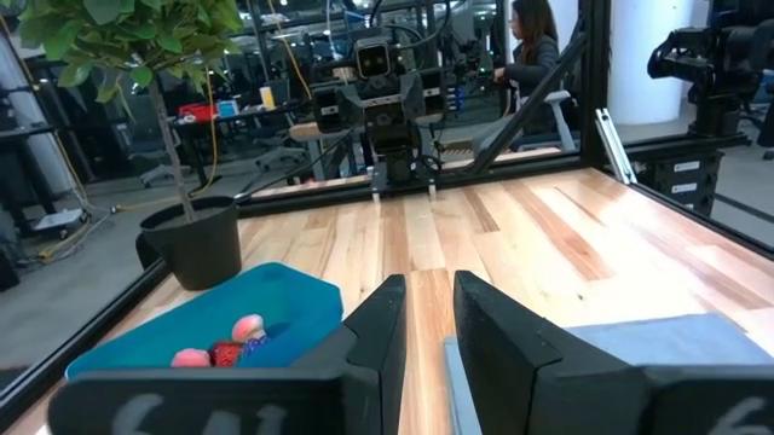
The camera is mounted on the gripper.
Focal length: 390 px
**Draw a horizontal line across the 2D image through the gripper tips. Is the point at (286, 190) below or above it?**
above

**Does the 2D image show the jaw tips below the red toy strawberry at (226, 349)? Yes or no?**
no

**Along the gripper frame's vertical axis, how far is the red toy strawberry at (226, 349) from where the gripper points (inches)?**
down: 6.6in

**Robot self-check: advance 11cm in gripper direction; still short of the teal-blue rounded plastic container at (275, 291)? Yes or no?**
yes

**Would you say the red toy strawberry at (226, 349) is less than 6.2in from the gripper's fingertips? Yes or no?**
no

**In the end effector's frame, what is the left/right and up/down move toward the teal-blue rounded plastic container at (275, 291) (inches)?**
left: 5.4in, down: 6.3in

